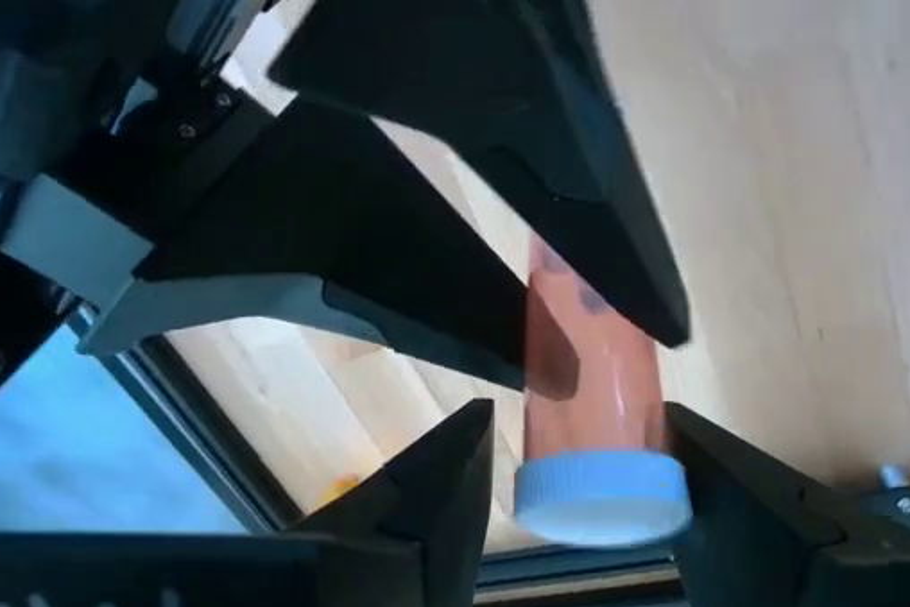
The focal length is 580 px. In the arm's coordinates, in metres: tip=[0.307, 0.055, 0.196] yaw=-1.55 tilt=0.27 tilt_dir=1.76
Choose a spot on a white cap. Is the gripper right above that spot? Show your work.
White cap: at (604, 496)
Where the gripper would land: (574, 428)
Error right in the image ≈ 0.009 m
Error up in the image ≈ 0.007 m (measured parallel to the ground, though from here the point appears below the landing spot)
Image right, in the arm's axes = (cos(yaw), sin(yaw)) = (cos(-1.55), sin(-1.55)) = (0.021, -1.000)
Image up, in the arm's axes = (-sin(yaw), cos(yaw)) = (1.000, 0.021)
Move = error right * image right + error up * image up = 0.009 * (0.021, -1.000) + 0.007 * (1.000, 0.021) = (0.007, -0.009) m
Target = tip + move = (0.307, 0.055) + (0.007, -0.009) = (0.314, 0.046) m
Distance to move = sqrt(0.007^2 + (-0.009)^2) = 0.011 m
Lined up (within 0.02 m)? 0.011 < 0.02, so yes
